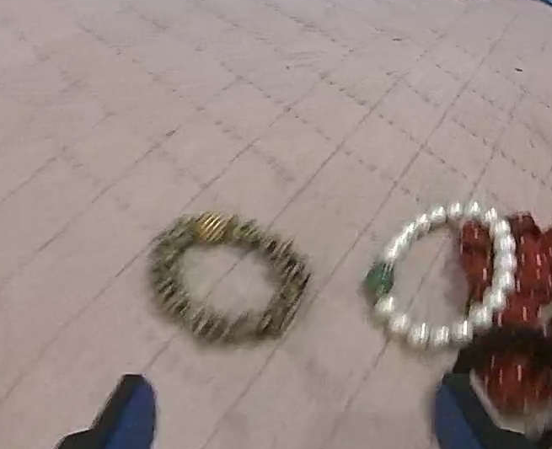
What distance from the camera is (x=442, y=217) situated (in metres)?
0.233

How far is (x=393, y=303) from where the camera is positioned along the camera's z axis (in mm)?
204

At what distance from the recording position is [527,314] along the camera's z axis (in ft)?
0.610

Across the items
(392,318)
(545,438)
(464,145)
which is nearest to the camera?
(545,438)

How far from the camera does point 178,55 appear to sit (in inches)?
11.29

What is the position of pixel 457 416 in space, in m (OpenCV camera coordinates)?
(0.037, 0.039, 0.097)

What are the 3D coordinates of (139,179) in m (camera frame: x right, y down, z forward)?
(-0.063, -0.021, 0.232)

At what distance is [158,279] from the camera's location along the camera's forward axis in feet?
0.655

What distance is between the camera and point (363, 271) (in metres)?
0.216

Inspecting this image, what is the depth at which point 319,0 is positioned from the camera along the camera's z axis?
0.336m

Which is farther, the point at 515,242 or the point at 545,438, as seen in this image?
the point at 515,242

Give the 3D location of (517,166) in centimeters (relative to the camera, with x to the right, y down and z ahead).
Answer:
(13.2, -3.3, 26.3)

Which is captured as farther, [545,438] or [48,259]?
[48,259]

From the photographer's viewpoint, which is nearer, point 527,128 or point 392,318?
point 392,318

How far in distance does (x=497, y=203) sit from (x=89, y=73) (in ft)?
0.759

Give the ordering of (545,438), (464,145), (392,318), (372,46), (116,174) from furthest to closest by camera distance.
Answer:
(372,46)
(464,145)
(116,174)
(392,318)
(545,438)

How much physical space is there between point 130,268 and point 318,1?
0.234m

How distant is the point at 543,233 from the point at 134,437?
19.6cm

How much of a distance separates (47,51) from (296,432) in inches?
10.05

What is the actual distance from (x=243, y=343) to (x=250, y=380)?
0.049 ft

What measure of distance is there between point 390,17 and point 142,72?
17.5cm

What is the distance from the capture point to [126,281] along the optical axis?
0.660 ft

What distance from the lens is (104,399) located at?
0.172 metres
